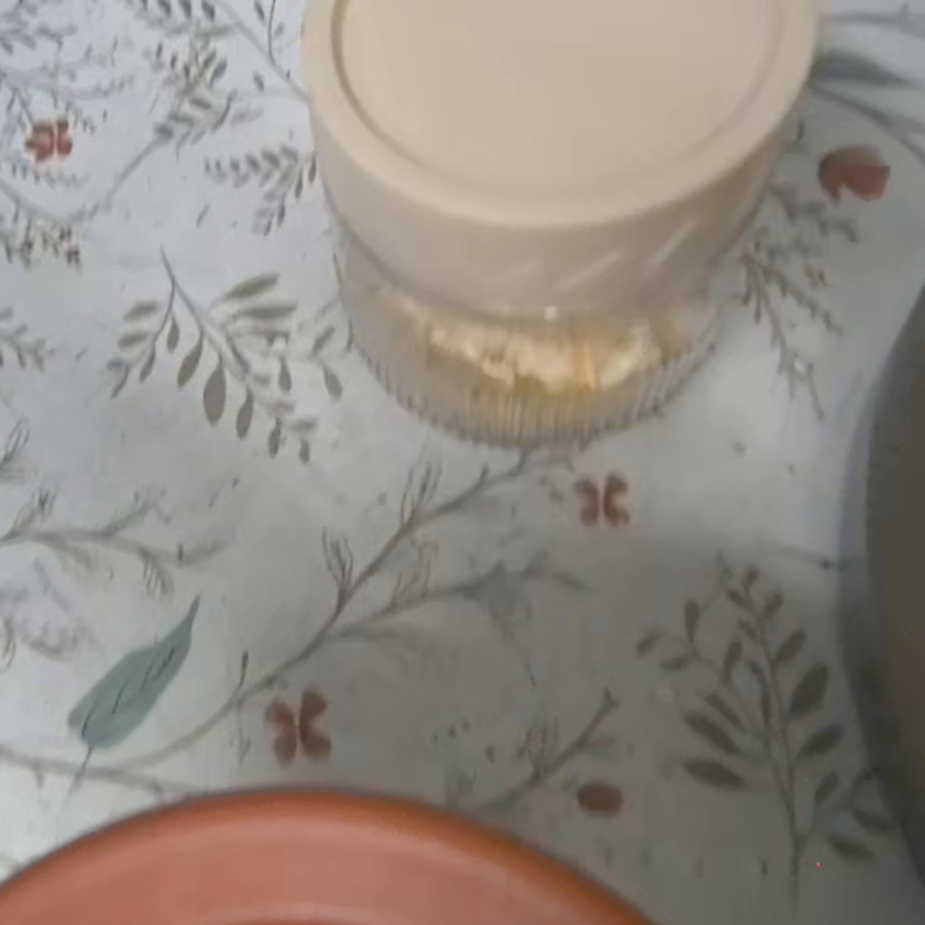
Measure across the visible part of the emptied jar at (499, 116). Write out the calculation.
Physical size ≈ 7.3 cm
Edges: (305, 46), (754, 210)
Apparent size = √((754 - 305)² + (210 - 46)²) = 478 px
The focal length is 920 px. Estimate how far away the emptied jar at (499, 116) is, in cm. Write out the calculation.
Depth = focal length · physical size / apparent size = 920 · 7.3 / 478 = 14.1 cm
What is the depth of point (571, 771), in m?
0.171
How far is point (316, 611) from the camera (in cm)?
19.0
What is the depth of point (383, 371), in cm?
19.2
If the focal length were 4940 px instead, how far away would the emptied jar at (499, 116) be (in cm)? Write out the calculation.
Depth = focal length · physical size / apparent size = 4940 · 7.3 / 478 = 75.4 cm
